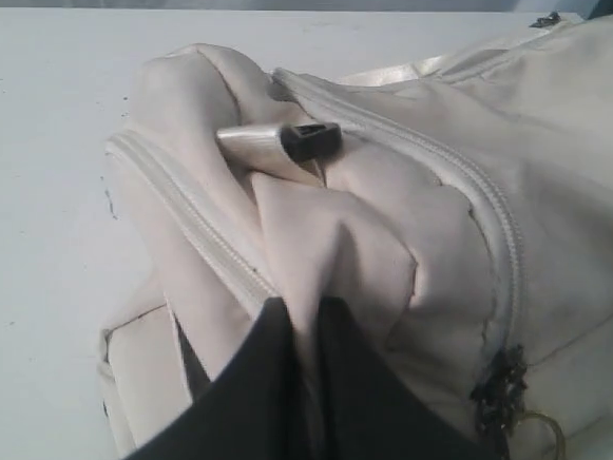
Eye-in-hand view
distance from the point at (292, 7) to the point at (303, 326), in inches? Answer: 26.6
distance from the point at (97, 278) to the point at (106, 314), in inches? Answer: 1.2
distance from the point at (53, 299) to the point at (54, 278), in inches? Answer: 0.6
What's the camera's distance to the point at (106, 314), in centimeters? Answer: 34.0
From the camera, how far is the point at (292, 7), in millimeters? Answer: 697
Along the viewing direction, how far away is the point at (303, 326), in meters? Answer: 0.103
